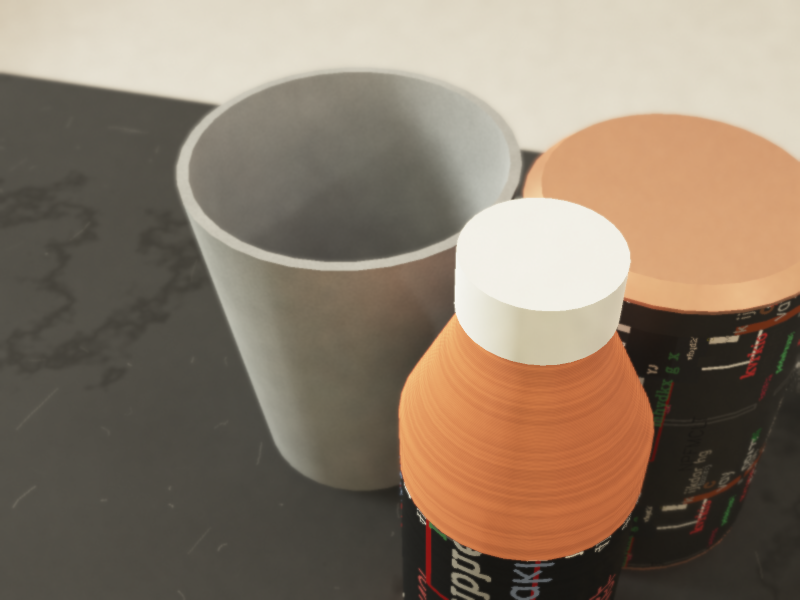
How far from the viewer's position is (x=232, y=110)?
0.924 ft

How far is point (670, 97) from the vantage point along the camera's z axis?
1.80 metres

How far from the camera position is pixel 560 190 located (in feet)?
0.79

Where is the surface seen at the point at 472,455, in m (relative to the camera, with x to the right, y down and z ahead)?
(0.013, 0.029, 0.186)

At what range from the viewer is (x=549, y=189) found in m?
0.24

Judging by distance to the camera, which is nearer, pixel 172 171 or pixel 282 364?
pixel 282 364

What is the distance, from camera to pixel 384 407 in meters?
0.28

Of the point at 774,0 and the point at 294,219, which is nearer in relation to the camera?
the point at 294,219

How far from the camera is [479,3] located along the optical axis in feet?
6.76

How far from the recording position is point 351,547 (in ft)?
0.97

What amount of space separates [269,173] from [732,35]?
6.060 feet

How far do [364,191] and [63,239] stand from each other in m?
0.15

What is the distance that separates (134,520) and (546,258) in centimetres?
18.3

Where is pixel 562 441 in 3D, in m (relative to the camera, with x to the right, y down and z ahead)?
(0.029, 0.025, 0.182)

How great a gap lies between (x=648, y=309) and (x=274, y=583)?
0.455 ft

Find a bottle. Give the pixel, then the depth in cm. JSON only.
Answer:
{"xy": [525, 416], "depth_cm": 18.0}

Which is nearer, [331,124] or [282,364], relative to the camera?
[282,364]

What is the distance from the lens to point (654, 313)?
8.58 inches
